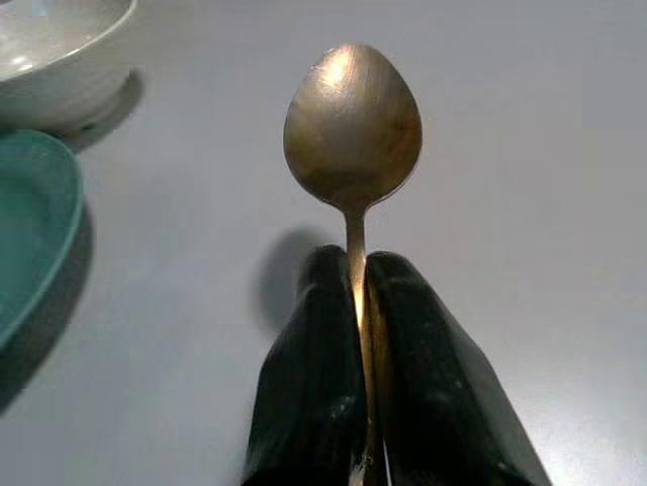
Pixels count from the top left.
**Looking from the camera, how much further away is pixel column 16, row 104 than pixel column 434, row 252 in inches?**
1.5 in

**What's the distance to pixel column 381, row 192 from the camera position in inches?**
4.6 in

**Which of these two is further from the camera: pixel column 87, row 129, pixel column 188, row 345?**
pixel column 87, row 129

